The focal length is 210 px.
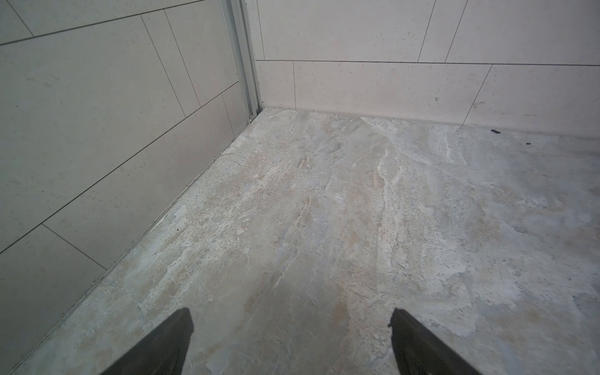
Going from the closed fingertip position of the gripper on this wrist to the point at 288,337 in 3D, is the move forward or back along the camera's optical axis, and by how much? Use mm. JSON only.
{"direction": "forward", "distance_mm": 65}

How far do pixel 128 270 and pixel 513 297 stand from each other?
34.1 cm

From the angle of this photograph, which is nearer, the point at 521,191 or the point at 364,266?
the point at 364,266

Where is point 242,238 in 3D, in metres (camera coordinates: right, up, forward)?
(-0.051, -0.038, 0.222)

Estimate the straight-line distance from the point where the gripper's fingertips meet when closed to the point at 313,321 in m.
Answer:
0.081

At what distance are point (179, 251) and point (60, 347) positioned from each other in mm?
108

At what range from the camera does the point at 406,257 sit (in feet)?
0.625

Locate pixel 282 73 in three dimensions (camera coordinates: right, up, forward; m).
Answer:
(-0.016, 0.237, 0.420)

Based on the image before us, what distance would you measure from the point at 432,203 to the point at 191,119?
36.1cm

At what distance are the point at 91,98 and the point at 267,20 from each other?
0.979ft

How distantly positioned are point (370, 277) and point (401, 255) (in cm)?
3.8

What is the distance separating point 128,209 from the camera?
278mm

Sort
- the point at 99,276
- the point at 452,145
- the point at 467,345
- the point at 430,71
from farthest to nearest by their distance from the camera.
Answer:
the point at 430,71, the point at 452,145, the point at 99,276, the point at 467,345

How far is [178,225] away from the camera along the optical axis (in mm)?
244

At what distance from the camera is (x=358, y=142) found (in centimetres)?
32.2

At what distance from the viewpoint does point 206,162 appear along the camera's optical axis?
39.3 centimetres

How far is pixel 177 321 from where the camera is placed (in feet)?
0.254

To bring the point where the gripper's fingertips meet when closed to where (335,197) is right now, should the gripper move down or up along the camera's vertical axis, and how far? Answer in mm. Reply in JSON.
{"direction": "up", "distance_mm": 54}

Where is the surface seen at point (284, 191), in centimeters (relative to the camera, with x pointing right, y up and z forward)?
(-0.7, 1.0, 26.2)

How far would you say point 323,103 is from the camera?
428 millimetres

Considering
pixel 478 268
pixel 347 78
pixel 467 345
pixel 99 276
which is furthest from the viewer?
pixel 347 78

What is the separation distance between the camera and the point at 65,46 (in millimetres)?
198

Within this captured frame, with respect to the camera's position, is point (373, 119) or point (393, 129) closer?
point (393, 129)

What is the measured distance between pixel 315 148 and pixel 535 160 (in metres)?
0.278

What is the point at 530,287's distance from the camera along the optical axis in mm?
168

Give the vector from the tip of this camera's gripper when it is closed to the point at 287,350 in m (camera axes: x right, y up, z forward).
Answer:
(0.000, -0.052, 0.059)
